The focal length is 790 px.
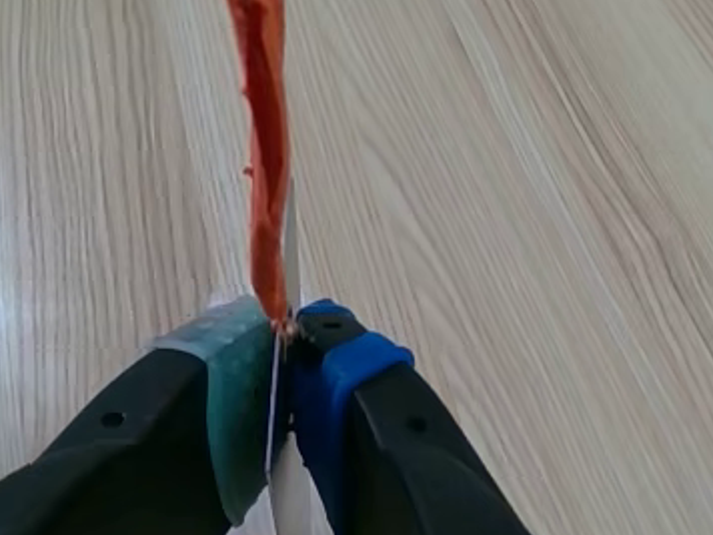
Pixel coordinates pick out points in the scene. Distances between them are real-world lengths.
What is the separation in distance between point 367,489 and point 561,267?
0.255m

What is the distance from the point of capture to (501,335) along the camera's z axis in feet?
1.033

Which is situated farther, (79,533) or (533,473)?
(533,473)

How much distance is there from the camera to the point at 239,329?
111mm

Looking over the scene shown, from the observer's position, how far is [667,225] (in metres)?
0.343

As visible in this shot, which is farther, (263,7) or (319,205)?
(319,205)

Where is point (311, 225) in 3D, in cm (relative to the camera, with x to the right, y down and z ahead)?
(-2.0, -1.8, 34.4)

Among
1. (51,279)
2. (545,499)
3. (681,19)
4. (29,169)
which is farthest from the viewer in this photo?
(681,19)

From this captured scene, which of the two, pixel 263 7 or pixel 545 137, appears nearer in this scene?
pixel 263 7

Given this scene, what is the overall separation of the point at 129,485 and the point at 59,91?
0.346 m

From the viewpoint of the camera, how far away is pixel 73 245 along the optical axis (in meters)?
0.339

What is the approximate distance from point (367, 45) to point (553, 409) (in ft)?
0.689

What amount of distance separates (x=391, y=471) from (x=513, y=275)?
25.6cm

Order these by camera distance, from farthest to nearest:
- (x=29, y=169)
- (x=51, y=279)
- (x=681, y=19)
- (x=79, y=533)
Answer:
(x=681, y=19)
(x=29, y=169)
(x=51, y=279)
(x=79, y=533)

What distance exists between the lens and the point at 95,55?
0.400m

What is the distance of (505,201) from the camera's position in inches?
13.78

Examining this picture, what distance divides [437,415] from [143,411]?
34 millimetres

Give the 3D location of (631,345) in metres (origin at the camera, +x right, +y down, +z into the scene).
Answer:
(0.110, 0.031, 0.311)

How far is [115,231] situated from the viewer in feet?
1.126

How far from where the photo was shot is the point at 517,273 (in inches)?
13.00

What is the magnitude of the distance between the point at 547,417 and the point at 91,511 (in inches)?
9.58

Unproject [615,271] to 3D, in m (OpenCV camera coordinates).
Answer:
(0.109, 0.002, 0.330)

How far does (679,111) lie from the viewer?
37.8cm
